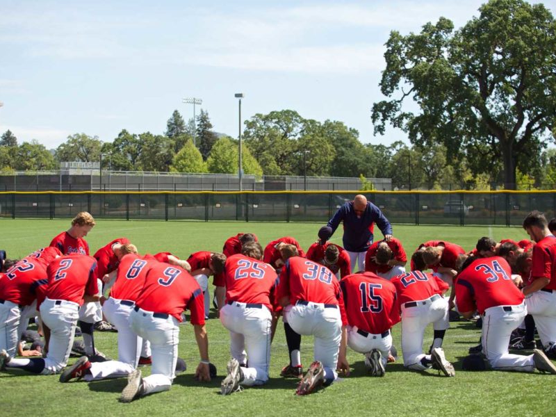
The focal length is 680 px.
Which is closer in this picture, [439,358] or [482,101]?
[439,358]

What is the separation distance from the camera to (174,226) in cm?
3444

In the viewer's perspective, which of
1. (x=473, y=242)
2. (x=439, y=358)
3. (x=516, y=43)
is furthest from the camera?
(x=516, y=43)

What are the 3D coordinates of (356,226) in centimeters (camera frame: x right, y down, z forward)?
(131, 31, 1133)

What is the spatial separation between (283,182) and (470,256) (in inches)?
2732

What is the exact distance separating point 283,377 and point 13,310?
9.44 feet

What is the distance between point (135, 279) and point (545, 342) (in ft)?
15.3

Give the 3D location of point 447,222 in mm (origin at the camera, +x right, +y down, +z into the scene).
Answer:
(9221, 774, 36803)

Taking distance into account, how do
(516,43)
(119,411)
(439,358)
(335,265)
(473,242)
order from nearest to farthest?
(119,411)
(439,358)
(335,265)
(473,242)
(516,43)

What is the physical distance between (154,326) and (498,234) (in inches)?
977

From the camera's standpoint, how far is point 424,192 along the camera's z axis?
36.9 m

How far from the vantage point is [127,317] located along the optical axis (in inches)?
252

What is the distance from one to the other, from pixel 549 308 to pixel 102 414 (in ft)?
16.3

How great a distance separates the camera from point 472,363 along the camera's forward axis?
23.2ft

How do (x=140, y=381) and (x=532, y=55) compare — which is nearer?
(x=140, y=381)

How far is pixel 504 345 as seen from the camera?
7095 millimetres

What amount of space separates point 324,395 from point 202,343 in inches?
50.1

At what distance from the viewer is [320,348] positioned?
664 cm

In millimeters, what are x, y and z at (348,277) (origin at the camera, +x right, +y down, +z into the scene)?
(749, 734, 7202)

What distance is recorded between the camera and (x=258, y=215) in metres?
40.7

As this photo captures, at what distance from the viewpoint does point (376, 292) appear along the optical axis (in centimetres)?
703

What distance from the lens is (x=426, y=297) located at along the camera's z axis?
284 inches

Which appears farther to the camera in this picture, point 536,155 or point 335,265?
point 536,155
